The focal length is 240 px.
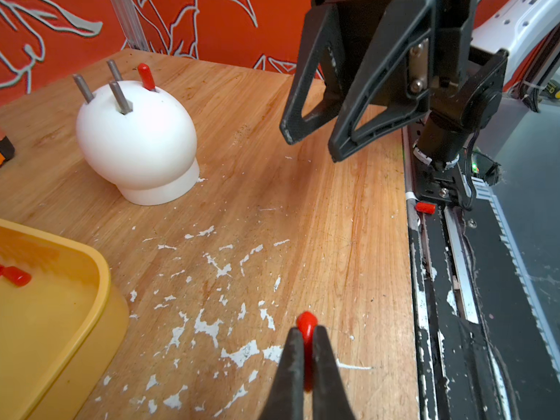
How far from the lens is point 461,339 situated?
8.48 inches

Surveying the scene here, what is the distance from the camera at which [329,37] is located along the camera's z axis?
0.152m

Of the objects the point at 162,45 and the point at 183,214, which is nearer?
the point at 183,214

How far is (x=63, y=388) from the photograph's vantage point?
0.572 ft

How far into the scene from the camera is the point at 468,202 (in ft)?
1.001

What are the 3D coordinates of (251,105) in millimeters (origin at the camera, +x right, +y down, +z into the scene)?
(-54, -198, 493)

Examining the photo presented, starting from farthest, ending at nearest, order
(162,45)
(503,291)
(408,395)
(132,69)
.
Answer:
(162,45)
(132,69)
(503,291)
(408,395)

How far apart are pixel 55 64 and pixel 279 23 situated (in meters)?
0.511

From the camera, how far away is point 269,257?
0.906 ft

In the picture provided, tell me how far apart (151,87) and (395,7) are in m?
0.257

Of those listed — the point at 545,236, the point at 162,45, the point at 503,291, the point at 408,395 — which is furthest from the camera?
the point at 162,45

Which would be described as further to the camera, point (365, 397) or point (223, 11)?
point (223, 11)

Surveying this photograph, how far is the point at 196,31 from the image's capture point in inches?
26.97

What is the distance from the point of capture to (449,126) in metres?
0.310

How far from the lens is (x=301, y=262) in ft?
0.889

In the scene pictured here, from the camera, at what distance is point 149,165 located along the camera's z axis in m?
0.283

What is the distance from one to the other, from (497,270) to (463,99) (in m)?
0.191

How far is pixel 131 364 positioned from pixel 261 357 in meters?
0.106

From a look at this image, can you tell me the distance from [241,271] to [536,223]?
0.387 meters

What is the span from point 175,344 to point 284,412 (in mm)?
198

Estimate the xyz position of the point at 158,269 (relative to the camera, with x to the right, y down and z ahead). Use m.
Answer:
(-0.125, 0.058, 0.273)

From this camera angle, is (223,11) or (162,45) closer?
(223,11)

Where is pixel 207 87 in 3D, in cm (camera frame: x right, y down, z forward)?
(-15.5, -25.3, 54.6)
